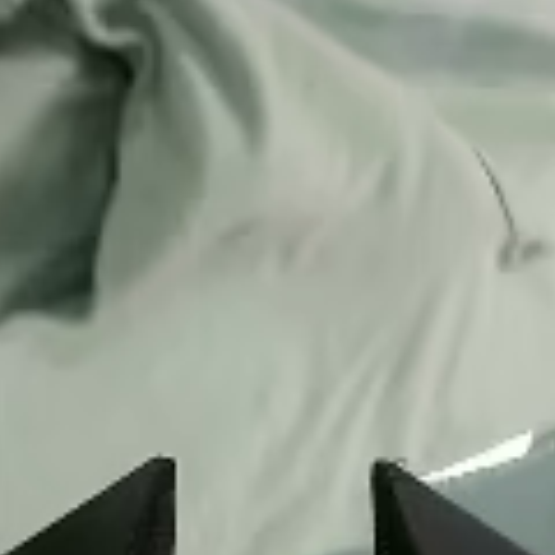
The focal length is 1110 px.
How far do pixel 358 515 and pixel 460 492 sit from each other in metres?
0.090

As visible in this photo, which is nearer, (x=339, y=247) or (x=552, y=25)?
(x=339, y=247)

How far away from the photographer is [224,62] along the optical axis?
241mm

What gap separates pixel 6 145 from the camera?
8.72 inches

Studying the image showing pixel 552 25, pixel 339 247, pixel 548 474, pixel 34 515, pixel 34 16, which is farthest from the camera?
pixel 548 474

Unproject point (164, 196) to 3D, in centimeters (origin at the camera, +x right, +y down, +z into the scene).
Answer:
(-2.5, -1.8, 24.3)

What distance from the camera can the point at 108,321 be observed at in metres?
0.258

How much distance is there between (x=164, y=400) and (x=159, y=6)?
100 mm

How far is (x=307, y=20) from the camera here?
0.280 metres

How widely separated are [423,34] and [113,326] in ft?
0.427

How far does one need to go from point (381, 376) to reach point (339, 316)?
0.035 metres

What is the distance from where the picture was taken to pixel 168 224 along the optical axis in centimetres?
24.4

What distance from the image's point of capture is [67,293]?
24.6cm

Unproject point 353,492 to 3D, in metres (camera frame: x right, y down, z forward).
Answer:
(0.025, 0.071, 0.362)

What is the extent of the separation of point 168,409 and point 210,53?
0.095 m

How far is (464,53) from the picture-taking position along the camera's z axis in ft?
1.126

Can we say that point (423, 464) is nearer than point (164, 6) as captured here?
No

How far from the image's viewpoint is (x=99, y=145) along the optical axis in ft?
0.789

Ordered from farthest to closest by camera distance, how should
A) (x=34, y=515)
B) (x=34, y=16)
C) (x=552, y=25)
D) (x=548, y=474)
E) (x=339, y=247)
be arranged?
(x=548, y=474), (x=552, y=25), (x=339, y=247), (x=34, y=515), (x=34, y=16)

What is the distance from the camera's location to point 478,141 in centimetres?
36.6

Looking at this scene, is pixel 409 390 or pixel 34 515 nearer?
pixel 34 515

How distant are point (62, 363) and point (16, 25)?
0.077 meters

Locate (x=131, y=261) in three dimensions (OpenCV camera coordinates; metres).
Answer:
(-0.032, -0.004, 0.249)
